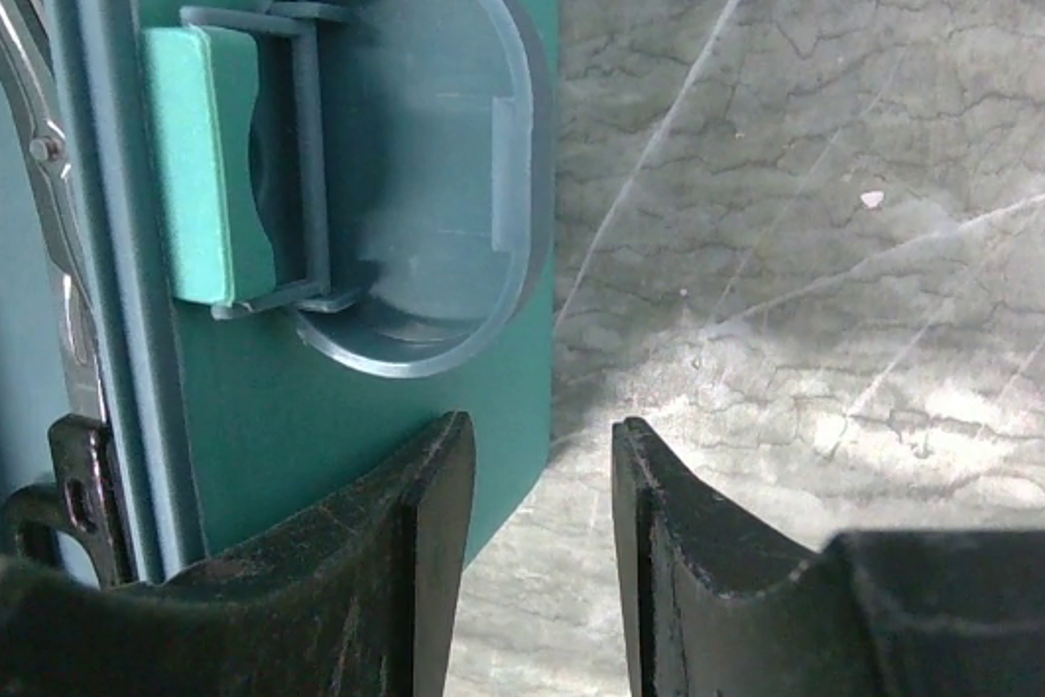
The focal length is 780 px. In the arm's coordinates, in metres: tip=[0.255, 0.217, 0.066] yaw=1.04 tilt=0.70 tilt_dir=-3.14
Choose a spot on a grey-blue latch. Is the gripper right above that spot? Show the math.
Grey-blue latch: at (351, 125)
Going straight down, the gripper lands at: (643, 342)
Gap right in the picture ≈ -0.023 m
Gap up in the picture ≈ 0.056 m
Picture right, in the arm's axes = (cos(yaw), sin(yaw)) = (cos(1.04), sin(1.04)) = (0.506, 0.862)
Picture up, in the arm's axes = (-sin(yaw), cos(yaw)) = (-0.862, 0.506)
Move = gap right * picture right + gap up * picture up = -0.023 * (0.506, 0.862) + 0.056 * (-0.862, 0.506) = (-0.060, 0.009) m
Target = tip + move = (0.255, 0.217) + (-0.060, 0.009) = (0.195, 0.226) m
Length of the move = sqrt((-0.060)^2 + 0.009^2) = 0.061 m
Lined up (within 0.02 m)? 0.061 >= 0.02, so no
